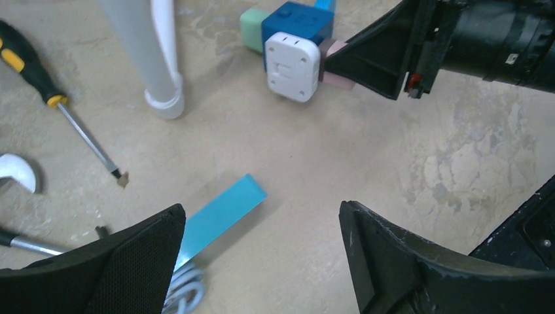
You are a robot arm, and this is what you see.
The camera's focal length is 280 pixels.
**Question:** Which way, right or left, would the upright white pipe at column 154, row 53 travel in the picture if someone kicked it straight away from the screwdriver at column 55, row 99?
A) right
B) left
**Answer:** A

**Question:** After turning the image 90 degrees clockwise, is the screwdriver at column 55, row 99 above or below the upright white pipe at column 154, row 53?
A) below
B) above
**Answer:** B

